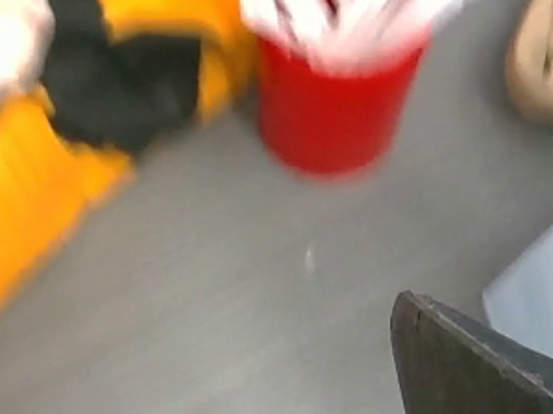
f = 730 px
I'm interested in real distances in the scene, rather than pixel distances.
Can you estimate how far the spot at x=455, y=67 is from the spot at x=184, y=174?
approx. 23.1 cm
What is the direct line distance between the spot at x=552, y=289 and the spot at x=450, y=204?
approx. 14.6 cm
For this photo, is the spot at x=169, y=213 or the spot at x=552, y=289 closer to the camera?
the spot at x=552, y=289
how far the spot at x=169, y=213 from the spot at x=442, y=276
approx. 20.2 cm
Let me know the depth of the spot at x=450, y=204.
approx. 54.7 cm
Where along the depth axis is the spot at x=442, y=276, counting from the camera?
approx. 52.7 cm
